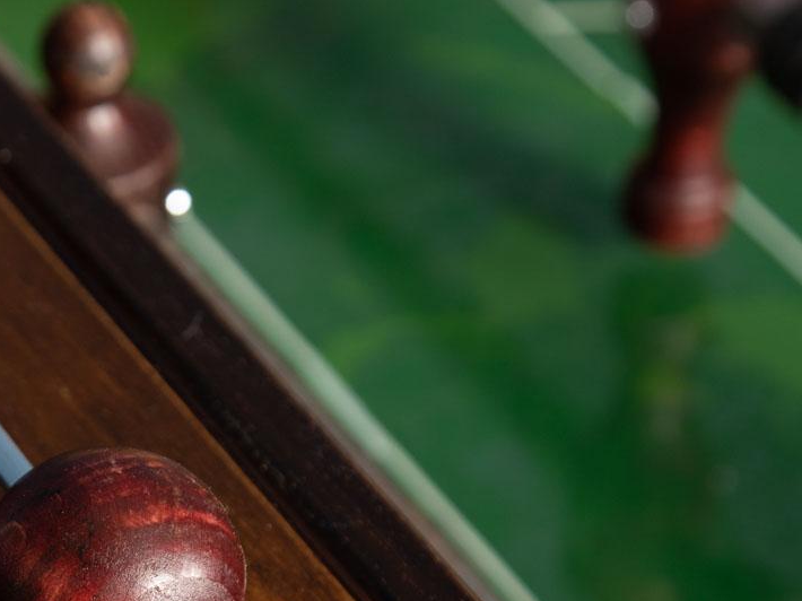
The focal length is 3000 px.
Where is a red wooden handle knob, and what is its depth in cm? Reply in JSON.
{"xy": [111, 580], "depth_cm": 36.6}
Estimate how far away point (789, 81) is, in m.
0.649
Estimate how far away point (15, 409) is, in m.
0.427
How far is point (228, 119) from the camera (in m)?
0.790
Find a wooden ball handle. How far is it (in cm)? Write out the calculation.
Position in the image: (109, 105)
Edges: (64, 8), (159, 221)
Span in the image = √((159 - 64)² + (221 - 8)²) = 233 px
Real span ≈ 4.4 cm
Distance = focal length · real span / span in the image = 3000 · 4.4 / 233 = 56.7 cm
